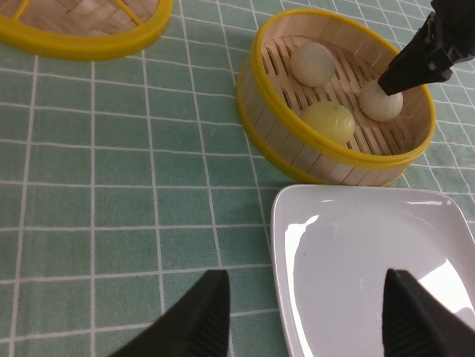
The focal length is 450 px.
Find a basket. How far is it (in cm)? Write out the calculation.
Position in the image: (368, 162)
Opposite edges: (255, 36), (404, 169)
Size in the image = sqrt((404 - 255)^2 + (169 - 36)^2) = 200 px
Physical size: about 20.6 cm
Distance from the camera = focal length * physical size / size in the image = 450 * 20.6 / 200 = 46.4 cm
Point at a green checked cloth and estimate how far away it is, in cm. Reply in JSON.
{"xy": [126, 186], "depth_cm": 38.5}
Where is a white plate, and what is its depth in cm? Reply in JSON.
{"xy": [353, 232], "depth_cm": 45.0}
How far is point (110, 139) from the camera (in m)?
0.404
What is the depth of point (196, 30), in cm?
53.1
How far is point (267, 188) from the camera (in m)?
0.443
